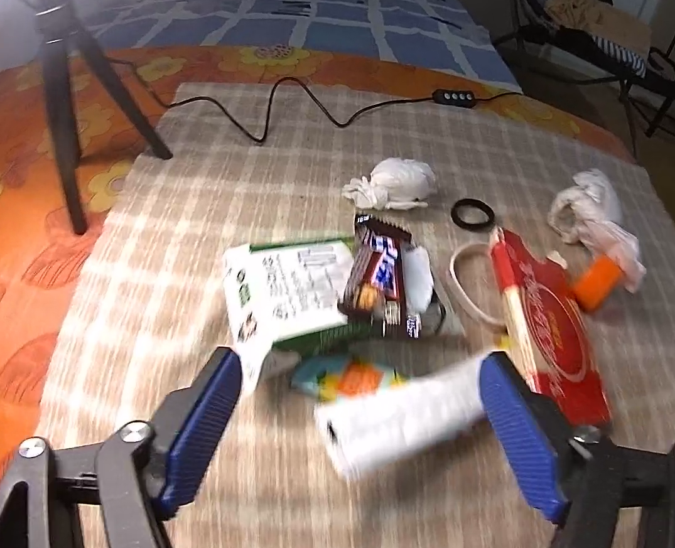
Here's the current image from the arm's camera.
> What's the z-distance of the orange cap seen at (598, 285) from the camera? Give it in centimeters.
About 25.2cm from the camera.
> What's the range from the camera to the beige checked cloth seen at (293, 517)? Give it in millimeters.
181mm or so.
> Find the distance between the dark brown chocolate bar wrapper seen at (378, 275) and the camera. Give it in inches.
Approximately 8.5in.
